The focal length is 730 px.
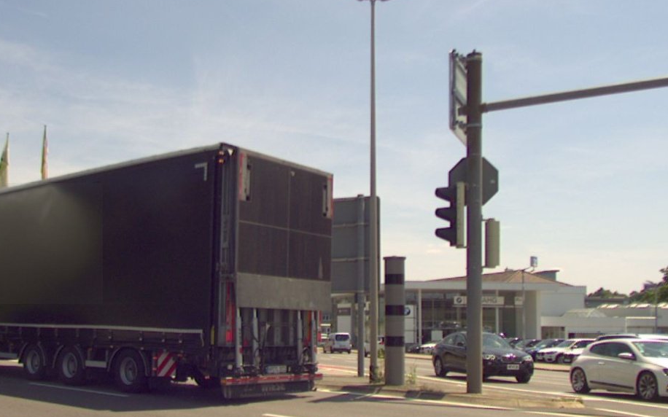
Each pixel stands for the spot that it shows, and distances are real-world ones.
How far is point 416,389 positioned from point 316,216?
4267 millimetres

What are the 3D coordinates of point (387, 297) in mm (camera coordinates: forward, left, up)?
(14547, -1034, -1702)

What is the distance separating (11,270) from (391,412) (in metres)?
8.64

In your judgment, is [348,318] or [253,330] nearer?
[253,330]

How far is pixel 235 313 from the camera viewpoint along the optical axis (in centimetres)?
1049

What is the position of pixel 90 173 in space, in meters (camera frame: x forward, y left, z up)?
(13.37, 4.57, 0.68)

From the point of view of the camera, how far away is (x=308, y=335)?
37.5 feet

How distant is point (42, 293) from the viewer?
13929mm

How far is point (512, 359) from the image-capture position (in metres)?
23.6

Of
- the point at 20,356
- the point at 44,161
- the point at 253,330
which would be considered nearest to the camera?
the point at 253,330

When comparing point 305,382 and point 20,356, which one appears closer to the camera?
point 305,382

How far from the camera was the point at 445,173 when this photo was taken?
1424 cm

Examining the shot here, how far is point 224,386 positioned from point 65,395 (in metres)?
2.99

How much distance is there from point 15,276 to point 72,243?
2049 millimetres

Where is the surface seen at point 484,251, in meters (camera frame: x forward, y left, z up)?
(13.94, -2.73, -0.81)

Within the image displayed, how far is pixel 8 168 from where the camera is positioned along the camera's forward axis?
4017cm

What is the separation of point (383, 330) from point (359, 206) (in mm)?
3225

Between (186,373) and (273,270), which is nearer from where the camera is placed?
(273,270)

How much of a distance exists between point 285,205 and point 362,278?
228 cm

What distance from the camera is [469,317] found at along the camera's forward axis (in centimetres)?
1376

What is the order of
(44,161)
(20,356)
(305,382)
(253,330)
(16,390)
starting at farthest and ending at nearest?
(44,161)
(20,356)
(16,390)
(305,382)
(253,330)

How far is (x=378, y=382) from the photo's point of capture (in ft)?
49.0

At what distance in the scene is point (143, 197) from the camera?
1265 cm
